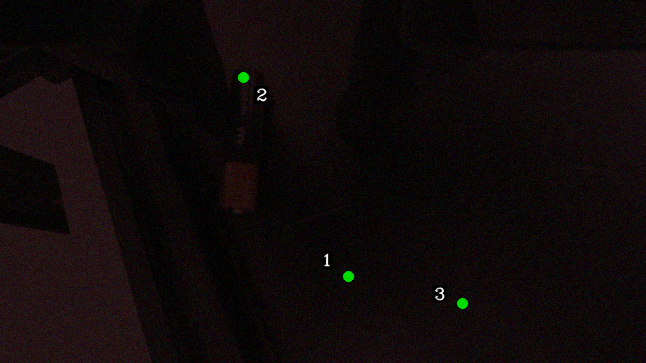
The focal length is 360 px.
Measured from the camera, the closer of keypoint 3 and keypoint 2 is keypoint 3.
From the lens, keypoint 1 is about 3.4 inches away.
